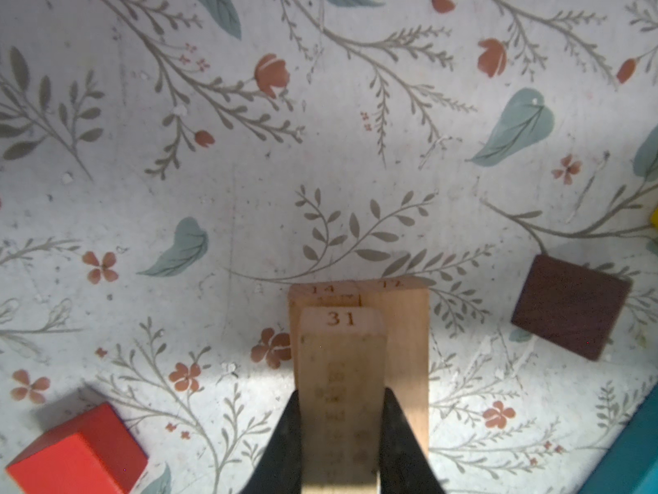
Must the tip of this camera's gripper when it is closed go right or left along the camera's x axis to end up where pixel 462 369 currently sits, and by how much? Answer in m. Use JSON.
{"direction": "right", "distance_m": 0.055}

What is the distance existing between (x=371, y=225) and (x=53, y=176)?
0.111 meters

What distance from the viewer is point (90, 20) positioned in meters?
0.090

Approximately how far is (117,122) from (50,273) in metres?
0.057

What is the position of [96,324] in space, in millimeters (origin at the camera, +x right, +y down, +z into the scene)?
(-87, 27, 108)

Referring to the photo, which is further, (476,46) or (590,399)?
(590,399)

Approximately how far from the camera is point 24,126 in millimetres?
95

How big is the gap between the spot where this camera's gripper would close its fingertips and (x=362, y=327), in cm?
3.5

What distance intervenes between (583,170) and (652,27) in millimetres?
51

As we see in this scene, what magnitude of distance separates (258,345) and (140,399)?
0.052 meters

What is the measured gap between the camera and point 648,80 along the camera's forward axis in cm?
9.9

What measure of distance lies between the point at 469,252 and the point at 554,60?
0.233 feet

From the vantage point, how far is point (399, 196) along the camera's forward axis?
0.104 m

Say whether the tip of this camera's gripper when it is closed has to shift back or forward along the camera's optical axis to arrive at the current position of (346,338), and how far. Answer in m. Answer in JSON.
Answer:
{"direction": "back", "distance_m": 0.018}

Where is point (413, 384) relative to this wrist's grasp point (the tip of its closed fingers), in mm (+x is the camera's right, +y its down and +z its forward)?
(28, -3, 8)

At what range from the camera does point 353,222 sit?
0.343 feet

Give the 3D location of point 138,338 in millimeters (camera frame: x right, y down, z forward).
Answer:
(-73, 33, 110)

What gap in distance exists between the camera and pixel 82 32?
91 mm

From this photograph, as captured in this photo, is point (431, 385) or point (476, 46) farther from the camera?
point (431, 385)

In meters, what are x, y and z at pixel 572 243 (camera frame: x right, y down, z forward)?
(0.100, -0.001, 0.109)

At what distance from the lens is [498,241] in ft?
0.354

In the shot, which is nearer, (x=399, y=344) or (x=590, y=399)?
(x=399, y=344)

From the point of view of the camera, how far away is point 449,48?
9.5cm

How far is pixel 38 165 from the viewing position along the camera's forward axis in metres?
0.098
